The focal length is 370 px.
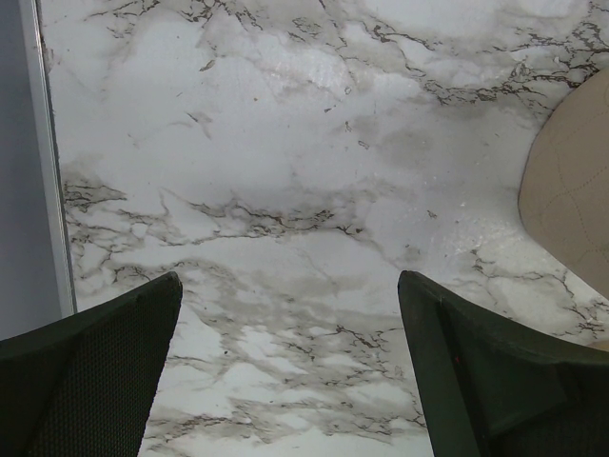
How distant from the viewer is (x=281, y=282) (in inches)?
8.98

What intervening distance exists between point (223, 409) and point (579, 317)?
0.238 meters

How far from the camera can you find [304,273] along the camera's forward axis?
225 mm

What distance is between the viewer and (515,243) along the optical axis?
8.10 inches

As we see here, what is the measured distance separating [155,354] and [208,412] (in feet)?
0.562

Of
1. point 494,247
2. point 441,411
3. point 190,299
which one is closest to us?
point 441,411

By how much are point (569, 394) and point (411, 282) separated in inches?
3.08

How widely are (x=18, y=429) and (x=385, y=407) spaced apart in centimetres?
22.8

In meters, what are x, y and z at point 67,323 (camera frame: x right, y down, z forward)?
(-0.060, 0.022, 0.092)

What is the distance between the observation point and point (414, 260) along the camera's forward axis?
215 millimetres

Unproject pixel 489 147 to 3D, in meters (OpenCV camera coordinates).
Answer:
(0.094, -0.045, 0.191)

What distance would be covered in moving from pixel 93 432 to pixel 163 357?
0.141 feet

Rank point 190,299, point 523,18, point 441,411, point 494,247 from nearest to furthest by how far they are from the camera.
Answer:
point 441,411
point 523,18
point 494,247
point 190,299

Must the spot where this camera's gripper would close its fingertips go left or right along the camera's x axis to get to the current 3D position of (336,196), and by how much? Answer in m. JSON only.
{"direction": "right", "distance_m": 0.023}

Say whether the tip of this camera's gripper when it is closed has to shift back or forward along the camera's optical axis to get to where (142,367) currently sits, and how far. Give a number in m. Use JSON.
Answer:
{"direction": "back", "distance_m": 0.037}

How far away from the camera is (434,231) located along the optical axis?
0.208 metres

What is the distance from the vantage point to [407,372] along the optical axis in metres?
0.240

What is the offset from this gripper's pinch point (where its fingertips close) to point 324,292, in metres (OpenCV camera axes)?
(0.018, 0.018, 0.078)

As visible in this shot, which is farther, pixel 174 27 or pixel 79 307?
pixel 79 307

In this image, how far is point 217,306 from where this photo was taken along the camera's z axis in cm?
23.8

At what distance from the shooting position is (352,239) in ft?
0.705

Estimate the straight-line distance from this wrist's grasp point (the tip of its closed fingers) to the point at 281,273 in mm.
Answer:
78

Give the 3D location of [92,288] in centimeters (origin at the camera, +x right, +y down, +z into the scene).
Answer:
(-14.2, 3.6, 24.4)

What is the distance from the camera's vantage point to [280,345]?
0.797ft

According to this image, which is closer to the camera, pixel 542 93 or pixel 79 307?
pixel 542 93

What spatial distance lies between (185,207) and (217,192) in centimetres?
2.2
